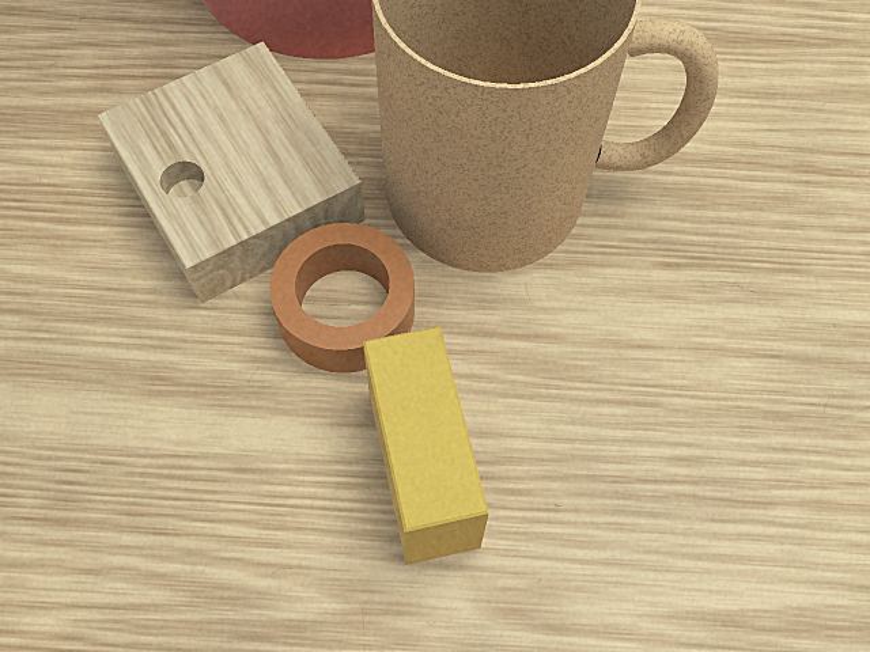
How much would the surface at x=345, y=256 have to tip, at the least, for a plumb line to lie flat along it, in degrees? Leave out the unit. 0
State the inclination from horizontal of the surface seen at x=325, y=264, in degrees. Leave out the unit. 90
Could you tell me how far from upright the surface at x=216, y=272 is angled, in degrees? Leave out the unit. 0
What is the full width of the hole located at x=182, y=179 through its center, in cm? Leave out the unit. 1.5
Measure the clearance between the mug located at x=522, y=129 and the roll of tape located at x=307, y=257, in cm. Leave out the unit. 1.1
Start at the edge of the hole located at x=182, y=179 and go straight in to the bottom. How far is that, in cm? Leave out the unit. 1.1
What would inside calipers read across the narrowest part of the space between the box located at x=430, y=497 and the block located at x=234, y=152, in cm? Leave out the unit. 6.1
